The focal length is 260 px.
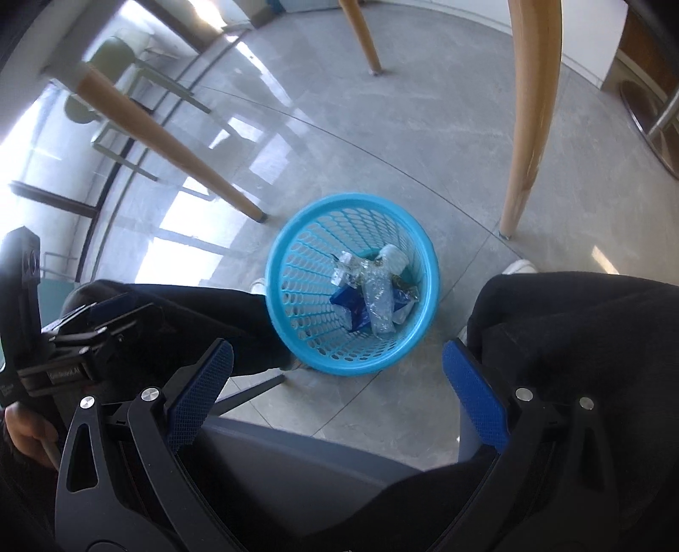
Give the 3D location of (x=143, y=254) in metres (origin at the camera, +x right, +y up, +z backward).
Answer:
(-0.931, 0.072, -1.001)

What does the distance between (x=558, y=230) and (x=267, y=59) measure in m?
1.390

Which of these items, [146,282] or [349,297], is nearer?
[349,297]

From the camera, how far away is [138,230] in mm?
1070

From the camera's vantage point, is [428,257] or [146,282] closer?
[428,257]

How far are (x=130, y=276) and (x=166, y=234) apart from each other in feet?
1.277

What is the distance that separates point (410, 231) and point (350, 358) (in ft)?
0.688

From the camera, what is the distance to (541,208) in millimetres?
471

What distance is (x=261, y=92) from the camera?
89.0 cm

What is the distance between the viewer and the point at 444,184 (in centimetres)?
57.0

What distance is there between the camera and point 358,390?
1.843ft

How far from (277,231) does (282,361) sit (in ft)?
1.186

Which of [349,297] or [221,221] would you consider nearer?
[349,297]

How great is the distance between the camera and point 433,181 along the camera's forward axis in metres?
0.581

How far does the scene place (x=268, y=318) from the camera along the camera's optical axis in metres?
0.509

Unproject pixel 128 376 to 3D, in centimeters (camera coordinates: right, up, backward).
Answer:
(-22.7, -11.6, -19.8)

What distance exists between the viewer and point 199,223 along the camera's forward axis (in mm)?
857

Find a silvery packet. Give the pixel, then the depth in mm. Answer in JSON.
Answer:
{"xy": [346, 267], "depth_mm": 534}

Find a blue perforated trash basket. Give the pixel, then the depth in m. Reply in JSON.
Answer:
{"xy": [296, 339], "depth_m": 0.392}

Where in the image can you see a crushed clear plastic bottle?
(379, 301)
